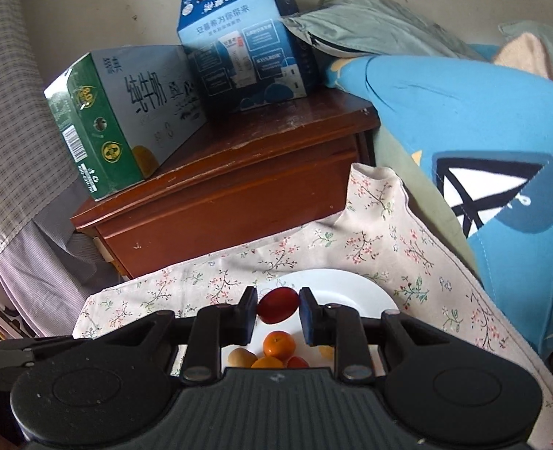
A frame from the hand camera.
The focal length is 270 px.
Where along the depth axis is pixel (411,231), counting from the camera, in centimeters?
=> 25.1 cm.
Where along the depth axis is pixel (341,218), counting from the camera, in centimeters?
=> 39.8 cm.
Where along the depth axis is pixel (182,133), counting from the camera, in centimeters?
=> 46.0 cm.
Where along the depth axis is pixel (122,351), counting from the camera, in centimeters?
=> 5.8 cm.
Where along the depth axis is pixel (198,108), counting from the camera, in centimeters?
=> 54.8 cm.
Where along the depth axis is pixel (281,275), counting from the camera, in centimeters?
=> 35.4 cm.
